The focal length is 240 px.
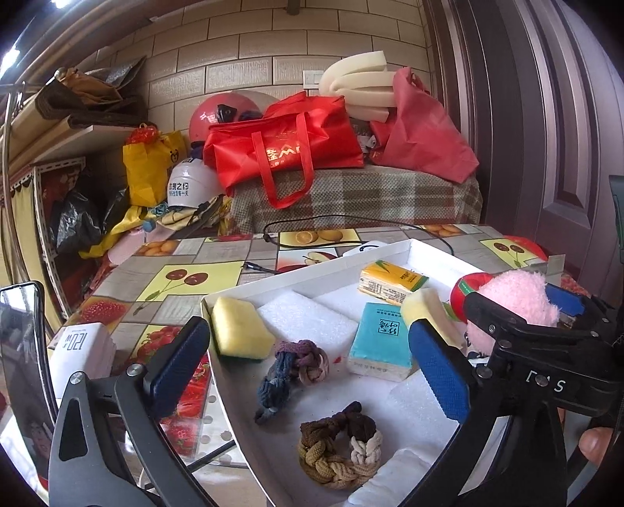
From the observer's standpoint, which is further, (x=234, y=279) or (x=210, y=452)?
(x=234, y=279)

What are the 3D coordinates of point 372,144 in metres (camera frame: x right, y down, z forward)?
(0.203, -0.356, 0.693)

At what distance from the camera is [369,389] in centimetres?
16.5

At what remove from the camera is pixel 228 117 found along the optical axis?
58.6 cm

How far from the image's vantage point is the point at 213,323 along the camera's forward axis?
0.193 meters

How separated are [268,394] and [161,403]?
0.090 m

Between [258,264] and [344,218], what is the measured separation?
314mm

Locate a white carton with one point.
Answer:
(84,351)

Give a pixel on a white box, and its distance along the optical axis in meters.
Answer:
(312, 269), 0.268 meters

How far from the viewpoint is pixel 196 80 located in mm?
697

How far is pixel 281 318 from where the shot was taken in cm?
21.7

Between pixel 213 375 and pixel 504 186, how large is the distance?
2.884 feet

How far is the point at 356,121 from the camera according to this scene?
0.693 m

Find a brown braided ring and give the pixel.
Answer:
(339,446)

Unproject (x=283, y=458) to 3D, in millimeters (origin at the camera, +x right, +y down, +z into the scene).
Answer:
(-16, 131, 114)

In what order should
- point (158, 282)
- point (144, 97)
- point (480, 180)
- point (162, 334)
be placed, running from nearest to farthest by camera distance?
1. point (162, 334)
2. point (158, 282)
3. point (480, 180)
4. point (144, 97)

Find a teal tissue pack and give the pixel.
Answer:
(380, 341)

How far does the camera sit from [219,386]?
0.135 metres

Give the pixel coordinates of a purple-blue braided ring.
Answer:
(290, 370)

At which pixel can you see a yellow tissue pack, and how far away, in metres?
(392, 280), 0.256 metres

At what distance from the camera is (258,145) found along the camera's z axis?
0.532 metres

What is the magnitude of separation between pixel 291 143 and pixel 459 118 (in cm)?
61.0

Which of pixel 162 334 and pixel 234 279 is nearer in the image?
pixel 162 334
